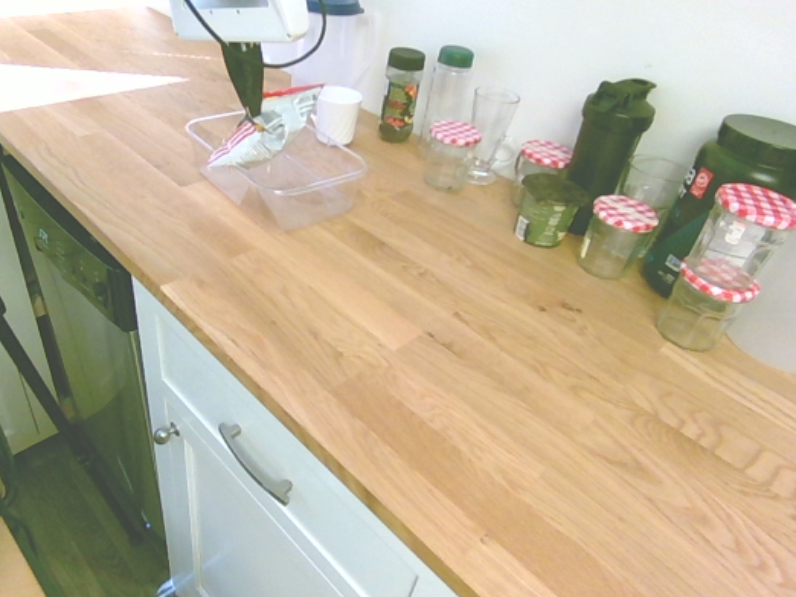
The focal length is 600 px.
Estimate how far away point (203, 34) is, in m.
0.758
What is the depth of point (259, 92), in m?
0.783
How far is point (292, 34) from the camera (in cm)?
68.2
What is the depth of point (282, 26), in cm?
68.0
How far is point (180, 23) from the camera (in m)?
0.771
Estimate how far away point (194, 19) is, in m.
0.753
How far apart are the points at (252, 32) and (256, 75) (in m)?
0.063
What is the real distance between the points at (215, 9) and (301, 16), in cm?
11.7
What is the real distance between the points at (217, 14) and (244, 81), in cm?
8.3
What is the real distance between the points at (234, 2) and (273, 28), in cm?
6.4
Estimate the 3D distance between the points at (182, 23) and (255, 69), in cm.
11.5
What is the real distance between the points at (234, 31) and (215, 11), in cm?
3.3
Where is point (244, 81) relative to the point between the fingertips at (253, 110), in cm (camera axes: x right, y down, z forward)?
-0.8, -2.7, -3.3
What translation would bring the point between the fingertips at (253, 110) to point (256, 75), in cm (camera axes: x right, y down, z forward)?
0.8, -3.4, -3.5
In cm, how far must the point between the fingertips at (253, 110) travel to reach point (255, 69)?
5.8
